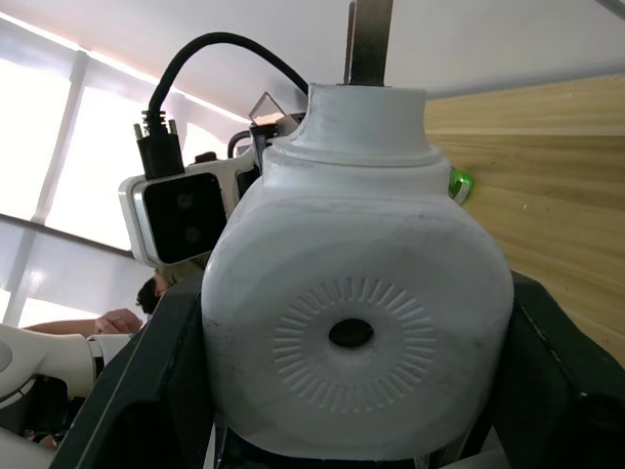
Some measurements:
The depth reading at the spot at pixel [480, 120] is 0.465 metres.
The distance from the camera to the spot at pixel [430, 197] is 0.071 metres.
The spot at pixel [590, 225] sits 0.298 metres from the camera.
